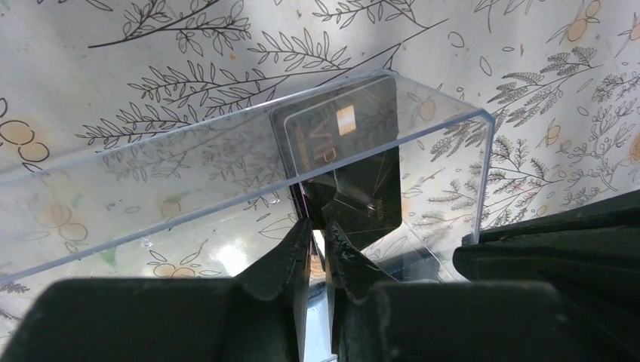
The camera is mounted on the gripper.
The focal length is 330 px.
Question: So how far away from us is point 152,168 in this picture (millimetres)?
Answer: I'd estimate 133 mm.

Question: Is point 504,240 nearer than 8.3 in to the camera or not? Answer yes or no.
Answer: yes

